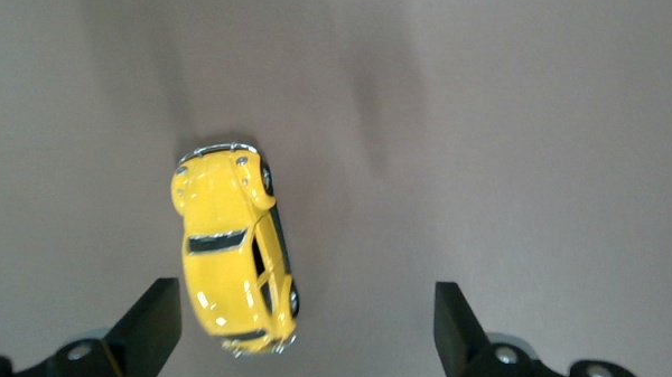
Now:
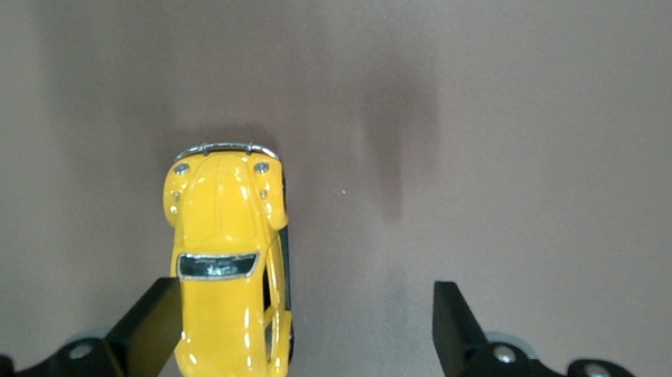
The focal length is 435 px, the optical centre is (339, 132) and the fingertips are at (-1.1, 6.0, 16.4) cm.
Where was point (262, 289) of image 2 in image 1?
[253, 257]
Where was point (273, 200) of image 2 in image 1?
[255, 186]
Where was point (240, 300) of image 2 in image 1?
[236, 267]
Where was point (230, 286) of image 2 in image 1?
[226, 257]
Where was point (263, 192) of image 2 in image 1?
[245, 181]
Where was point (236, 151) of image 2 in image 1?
[223, 150]
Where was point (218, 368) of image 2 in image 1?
[230, 322]
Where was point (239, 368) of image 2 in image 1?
[245, 321]
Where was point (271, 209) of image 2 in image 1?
[256, 193]
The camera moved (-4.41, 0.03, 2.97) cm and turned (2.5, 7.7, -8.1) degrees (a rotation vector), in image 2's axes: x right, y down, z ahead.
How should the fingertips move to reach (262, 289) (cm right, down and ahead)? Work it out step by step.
Match in image 1: (253, 257)
Lens distortion: small
Without the rotation = (253, 257) rotated by (-2.5, -7.7, 8.1) degrees = (169, 265)
Parallax in x = 169 - 262 = -93 px
Pixels from centre = 169 - 339 = -170 px
Depth = (focal length * move right - pixels from centre * move ahead) / parallax = (435 * (-4.41) - (-170) * 2.97) / (-93) = (-1918.35 - (-504.9)) / (-93) = -1413.45 / (-93) = 15.2 cm
Right of the camera = (x - centre x) * depth / focal length = (262 - 339) * 15.2 / 435 = -2.7 cm
Down from the camera = (y - centre y) * depth / focal length = (289 - 132) * 15.2 / 435 = 5.5 cm
Offset = (right, down, depth) - fingertips = (-2.7, 5.5, 15.2) - (-1.1, 6.0, 16.4) = (-1.6, -0.5, -1.2) cm
If I closed now, would that point be between the fingertips? yes
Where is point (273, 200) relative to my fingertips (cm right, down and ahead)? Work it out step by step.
Match in image 1: (255, 186)
Lens distortion: small
Without the rotation = (255, 186) rotated by (-2.5, -7.7, 8.1) degrees = (183, 191)
Parallax in x = 183 - 273 = -90 px
Pixels from centre = 183 - 339 = -156 px
Depth = (focal length * move right - pixels from centre * move ahead) / parallax = (435 * (-4.41) - (-156) * 2.97) / (-90) = (-1918.35 - (-463.32)) / (-90) = -1455.03 / (-90) = 16.2 cm
Right of the camera = (x - centre x) * depth / focal length = (273 - 339) * 16.2 / 435 = -2.5 cm
Down from the camera = (y - centre y) * depth / focal length = (200 - 132) * 16.2 / 435 = 2.5 cm
Offset = (right, down, depth) - fingertips = (-2.5, 2.5, 16.2) - (-1.1, 6.0, 16.4) = (-1.4, -3.5, -0.2) cm
If I closed now, would that point be between the fingertips? no
